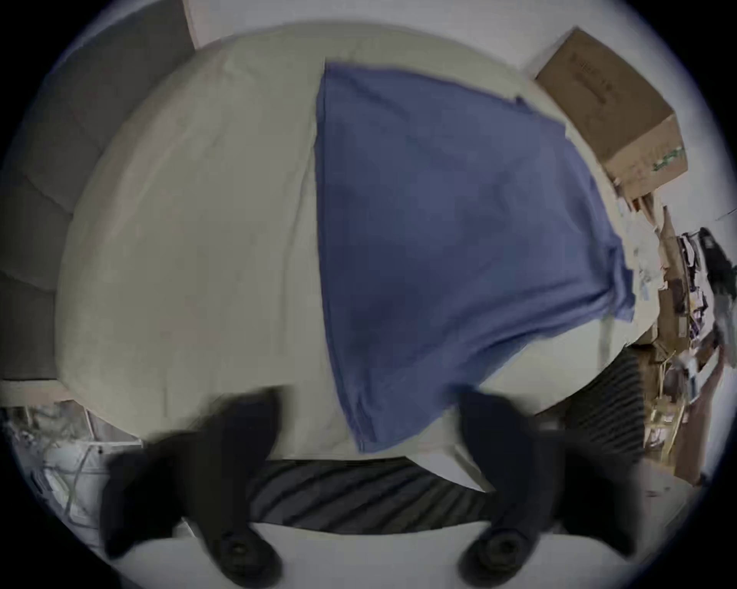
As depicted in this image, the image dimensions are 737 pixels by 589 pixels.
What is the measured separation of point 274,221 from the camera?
0.17 metres

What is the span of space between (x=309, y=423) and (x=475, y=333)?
6.31 inches

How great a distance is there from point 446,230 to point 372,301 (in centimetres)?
9.5

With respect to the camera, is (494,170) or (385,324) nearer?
(385,324)

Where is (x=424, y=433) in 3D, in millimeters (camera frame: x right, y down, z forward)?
(51, 127, 171)

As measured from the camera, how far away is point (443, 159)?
200mm

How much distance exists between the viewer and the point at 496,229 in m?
0.19

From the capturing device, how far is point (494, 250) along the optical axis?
0.617 feet

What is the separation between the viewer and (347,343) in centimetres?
16.6

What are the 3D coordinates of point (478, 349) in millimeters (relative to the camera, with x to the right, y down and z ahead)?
(99, 49, 177)

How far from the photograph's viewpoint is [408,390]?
0.545 feet

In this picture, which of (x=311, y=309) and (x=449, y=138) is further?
(x=449, y=138)

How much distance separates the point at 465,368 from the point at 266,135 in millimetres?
310

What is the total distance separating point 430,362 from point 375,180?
0.17 m

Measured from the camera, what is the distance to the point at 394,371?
16.5cm

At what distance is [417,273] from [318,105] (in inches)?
9.27

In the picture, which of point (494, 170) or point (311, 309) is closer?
point (311, 309)

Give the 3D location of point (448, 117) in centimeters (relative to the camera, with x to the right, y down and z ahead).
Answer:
(10.7, -24.0, 21.7)

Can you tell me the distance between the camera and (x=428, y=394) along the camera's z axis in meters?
0.17

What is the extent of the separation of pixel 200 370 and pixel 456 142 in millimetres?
356

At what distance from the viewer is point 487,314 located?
0.584 feet
